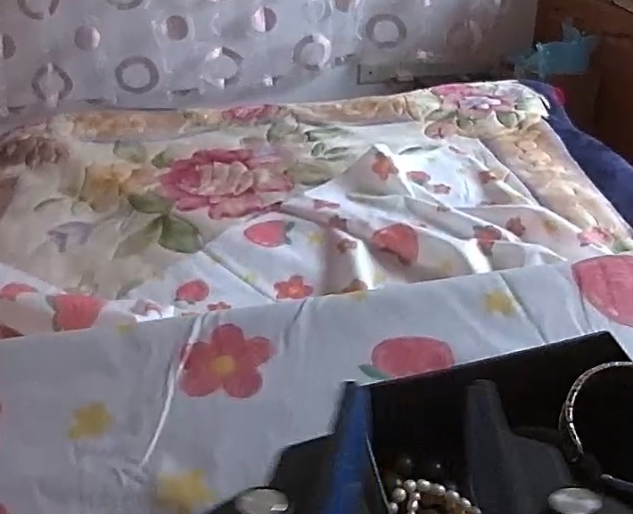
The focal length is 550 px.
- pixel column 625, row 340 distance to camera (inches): 11.7
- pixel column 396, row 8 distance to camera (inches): 74.1
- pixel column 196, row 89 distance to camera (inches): 76.3
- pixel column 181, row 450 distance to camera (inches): 10.2
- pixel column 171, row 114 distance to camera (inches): 50.4
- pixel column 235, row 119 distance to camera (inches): 49.7
